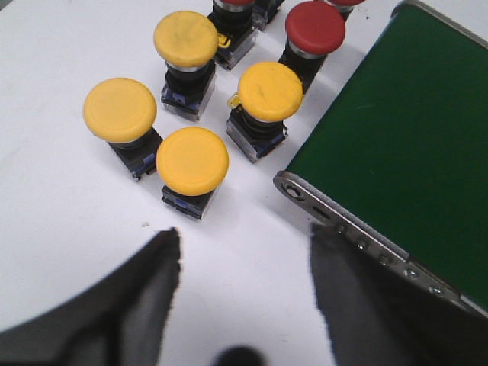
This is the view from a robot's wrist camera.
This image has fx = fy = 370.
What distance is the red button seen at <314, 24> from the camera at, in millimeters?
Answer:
234mm, roughly.
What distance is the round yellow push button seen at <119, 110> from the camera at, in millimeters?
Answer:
203mm, roughly.
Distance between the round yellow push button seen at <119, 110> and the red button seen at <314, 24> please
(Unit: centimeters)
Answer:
Just about 13cm.
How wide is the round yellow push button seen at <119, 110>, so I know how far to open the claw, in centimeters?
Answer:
Approximately 4cm.
